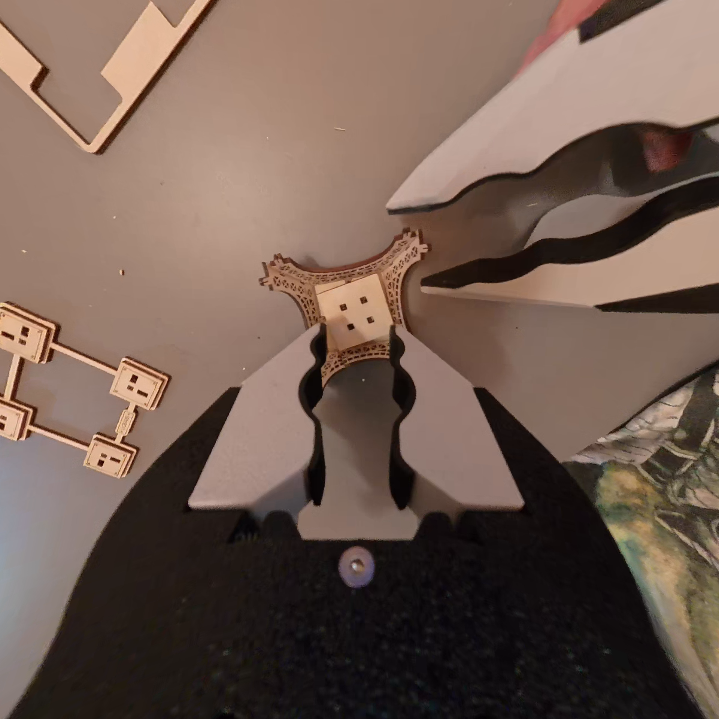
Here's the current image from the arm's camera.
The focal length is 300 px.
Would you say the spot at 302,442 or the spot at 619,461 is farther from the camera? the spot at 619,461
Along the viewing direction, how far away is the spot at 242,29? about 120 millimeters
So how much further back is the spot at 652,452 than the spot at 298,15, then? about 71 millimeters
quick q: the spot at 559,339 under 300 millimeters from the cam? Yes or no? yes
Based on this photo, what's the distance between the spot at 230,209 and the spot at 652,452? about 282 millimeters
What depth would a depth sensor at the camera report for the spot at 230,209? about 144 millimeters
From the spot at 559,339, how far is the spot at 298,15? about 198 millimeters
